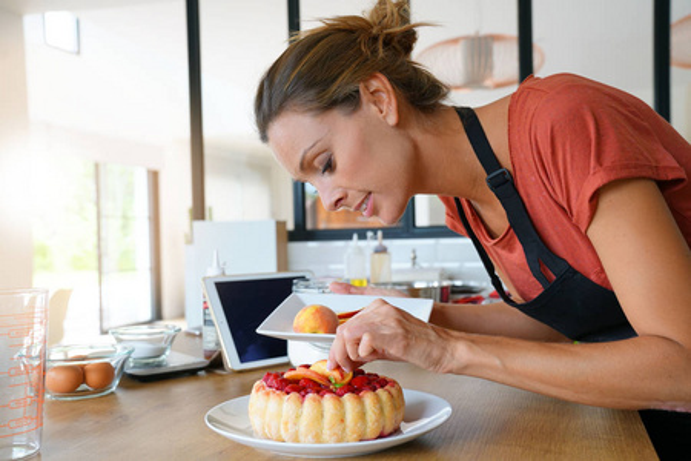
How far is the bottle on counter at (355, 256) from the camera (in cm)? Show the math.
Edge pixels: (355, 232), (356, 286)
Real size ~ 28.3 cm
Apparent size = sqrt((356 - 355)**2 + (286 - 232)**2) = 54 px
Focal length ~ 660 px
Depth = focal length * real size / apparent size = 660 * 28.3 / 54 = 345.9 cm
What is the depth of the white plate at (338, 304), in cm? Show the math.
Edge pixels: (265, 319), (429, 318)
Real size ~ 32.8 cm
Apparent size = sqrt((429 - 265)**2 + (319 - 318)**2) = 164 px
Depth = focal length * real size / apparent size = 660 * 32.8 / 164 = 132.0 cm
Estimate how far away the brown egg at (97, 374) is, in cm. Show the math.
Edge pixels: (83, 376), (114, 376)
Real size ~ 5.9 cm
Apparent size = 114 - 83 = 31 px
Depth = focal length * real size / apparent size = 660 * 5.9 / 31 = 125.6 cm
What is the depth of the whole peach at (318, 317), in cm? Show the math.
Edge pixels: (292, 321), (339, 323)
Real size ~ 8.3 cm
Apparent size = sqrt((339 - 292)**2 + (323 - 321)**2) = 47 px
Depth = focal length * real size / apparent size = 660 * 8.3 / 47 = 116.6 cm
